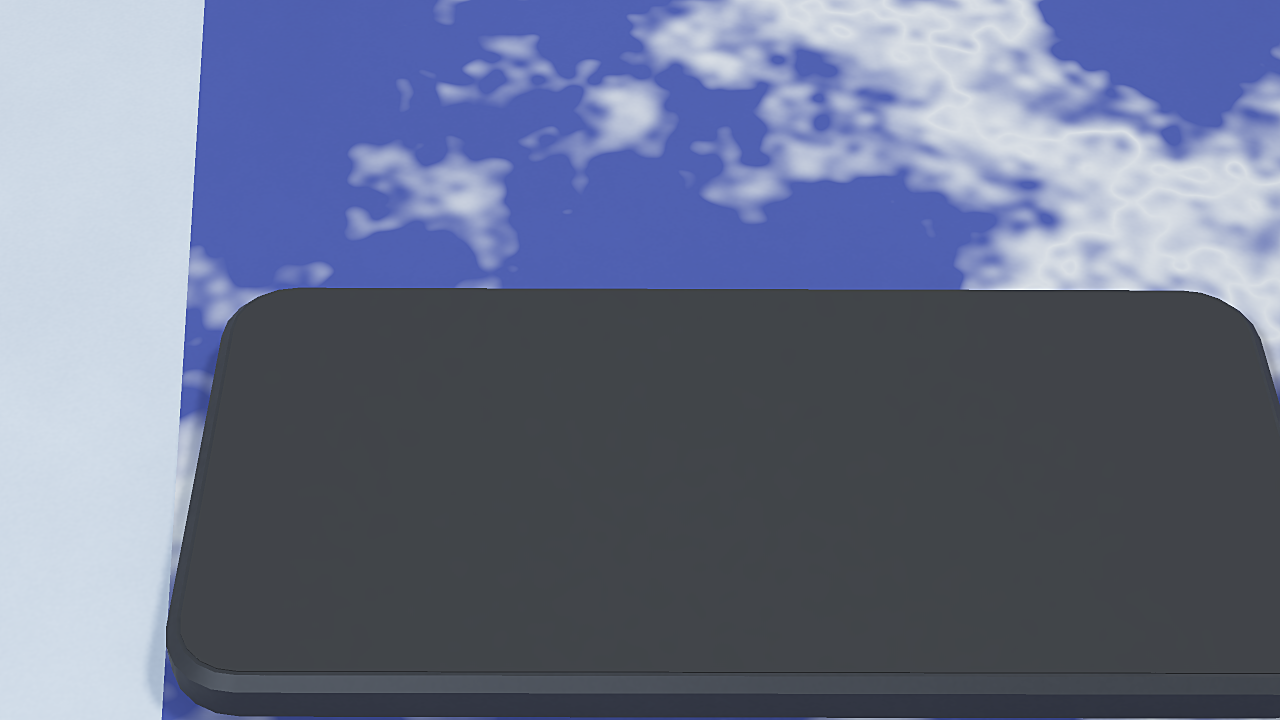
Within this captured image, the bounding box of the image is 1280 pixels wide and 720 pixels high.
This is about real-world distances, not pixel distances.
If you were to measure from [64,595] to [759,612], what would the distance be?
0.091 m

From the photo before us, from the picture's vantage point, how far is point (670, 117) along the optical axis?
347 millimetres

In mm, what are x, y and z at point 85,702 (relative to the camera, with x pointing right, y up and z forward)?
(-69, -43, 267)

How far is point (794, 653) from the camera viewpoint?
0.262 metres

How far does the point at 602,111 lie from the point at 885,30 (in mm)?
53

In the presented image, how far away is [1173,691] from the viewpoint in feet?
0.855

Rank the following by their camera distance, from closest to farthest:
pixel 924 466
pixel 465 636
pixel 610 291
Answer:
pixel 465 636 → pixel 924 466 → pixel 610 291

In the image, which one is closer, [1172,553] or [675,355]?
[1172,553]

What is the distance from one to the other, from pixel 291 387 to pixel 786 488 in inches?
2.73

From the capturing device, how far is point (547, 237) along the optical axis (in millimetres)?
327

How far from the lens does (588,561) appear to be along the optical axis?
272 millimetres

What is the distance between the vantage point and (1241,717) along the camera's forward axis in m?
0.264

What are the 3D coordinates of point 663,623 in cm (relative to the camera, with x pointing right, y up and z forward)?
(0.3, -3.3, 26.5)

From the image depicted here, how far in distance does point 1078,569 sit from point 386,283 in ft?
0.366

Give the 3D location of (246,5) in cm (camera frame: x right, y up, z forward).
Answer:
(-6.8, 6.1, 36.8)

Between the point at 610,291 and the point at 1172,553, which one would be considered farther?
the point at 610,291

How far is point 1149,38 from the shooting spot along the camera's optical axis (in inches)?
14.29

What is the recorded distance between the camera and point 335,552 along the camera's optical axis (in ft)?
0.896

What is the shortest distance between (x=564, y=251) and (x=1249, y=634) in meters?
0.117

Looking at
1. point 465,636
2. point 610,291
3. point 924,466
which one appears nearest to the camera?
point 465,636

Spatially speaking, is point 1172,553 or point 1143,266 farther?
point 1143,266

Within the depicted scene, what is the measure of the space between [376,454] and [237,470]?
1.8 cm

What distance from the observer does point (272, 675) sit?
26.0cm
